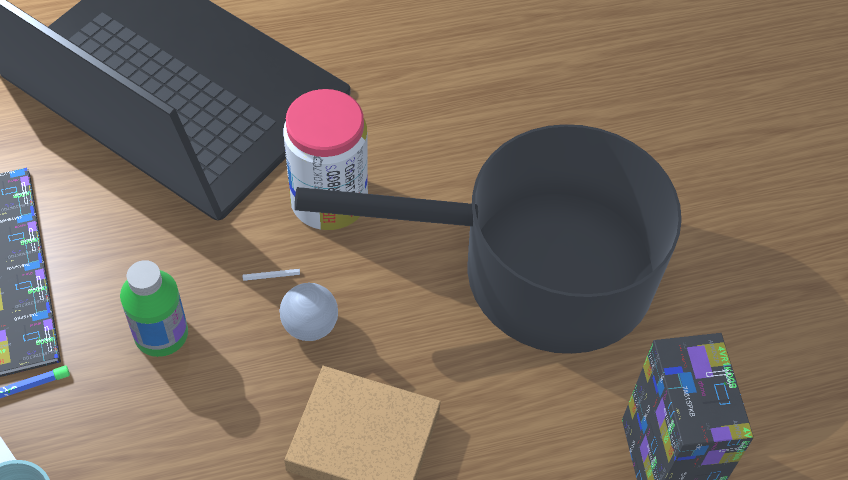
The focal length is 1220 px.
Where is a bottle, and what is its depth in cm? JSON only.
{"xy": [153, 309], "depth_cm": 112.1}
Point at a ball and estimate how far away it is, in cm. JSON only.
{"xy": [308, 311], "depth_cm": 115.9}
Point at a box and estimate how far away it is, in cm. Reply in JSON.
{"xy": [361, 430], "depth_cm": 112.2}
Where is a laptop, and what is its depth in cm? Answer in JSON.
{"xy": [182, 67], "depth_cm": 137.4}
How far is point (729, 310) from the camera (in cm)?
123.8
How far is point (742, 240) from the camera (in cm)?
128.5
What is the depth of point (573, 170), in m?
1.271
